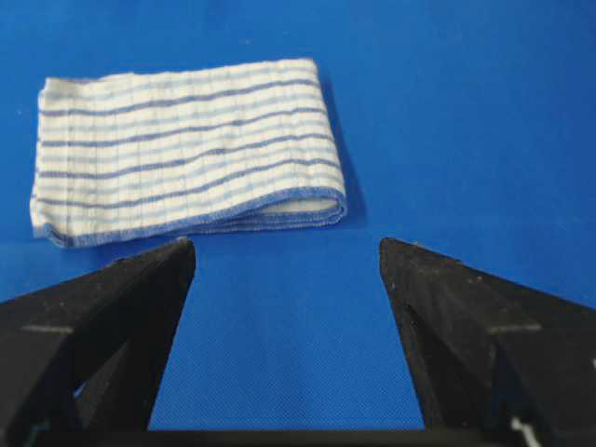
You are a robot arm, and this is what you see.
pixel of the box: No box in this image
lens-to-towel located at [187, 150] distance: 38.1 centimeters
